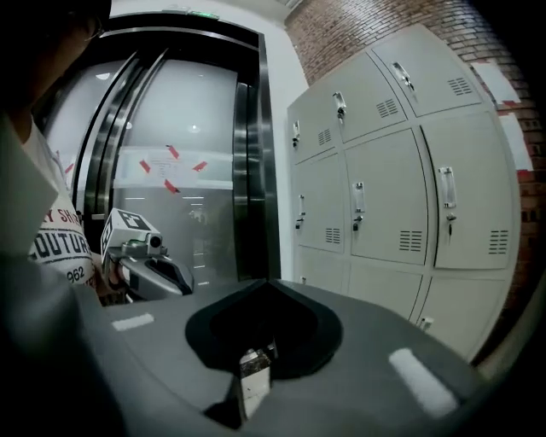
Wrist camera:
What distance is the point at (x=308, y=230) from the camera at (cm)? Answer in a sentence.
The distance between the camera and the point at (x=308, y=230) comes out to 63.9 centimeters.
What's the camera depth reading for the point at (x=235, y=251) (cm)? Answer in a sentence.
From where the picture was taken, the point at (x=235, y=251) is about 77.1 centimeters away.
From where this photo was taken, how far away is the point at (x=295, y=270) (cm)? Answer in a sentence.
The range from the camera to the point at (x=295, y=270) is 72.2 centimeters.
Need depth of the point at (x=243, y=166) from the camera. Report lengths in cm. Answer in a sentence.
The estimated depth of the point at (x=243, y=166) from the camera is 80.0 centimeters.
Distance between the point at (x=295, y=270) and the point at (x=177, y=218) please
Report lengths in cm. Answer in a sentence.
A string stretched from the point at (x=295, y=270) to the point at (x=177, y=218) would measure 73.4 centimeters.
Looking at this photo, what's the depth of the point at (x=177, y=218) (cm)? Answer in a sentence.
From where the picture was taken, the point at (x=177, y=218) is about 60.5 centimeters away.
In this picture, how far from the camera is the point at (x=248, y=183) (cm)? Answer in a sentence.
The range from the camera to the point at (x=248, y=183) is 79.3 centimeters.
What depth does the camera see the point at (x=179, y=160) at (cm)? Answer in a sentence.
The point at (x=179, y=160) sits 60.8 centimeters from the camera.
